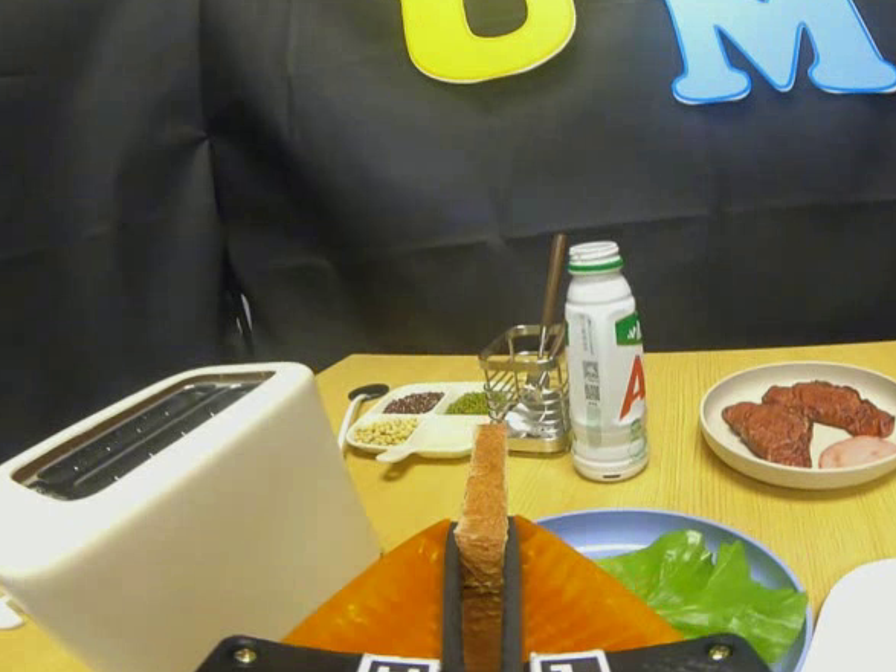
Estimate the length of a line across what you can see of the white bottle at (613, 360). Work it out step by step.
Physical size ≈ 5.6 cm
Endpoints: (567, 363), (642, 359)
Size in the image = sqrt((642 - 567)^2 + (363 - 359)^2) = 75 px
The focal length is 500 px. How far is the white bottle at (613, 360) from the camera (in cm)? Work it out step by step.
Depth = focal length * physical size / size in the image = 500 * 5.6 / 75 = 37.3 cm
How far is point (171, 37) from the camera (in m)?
0.723
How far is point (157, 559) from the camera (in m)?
0.124
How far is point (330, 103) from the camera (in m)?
0.757
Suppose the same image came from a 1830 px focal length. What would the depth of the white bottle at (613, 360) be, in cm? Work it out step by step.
Depth = focal length * physical size / size in the image = 1830 * 5.6 / 75 = 136.6 cm
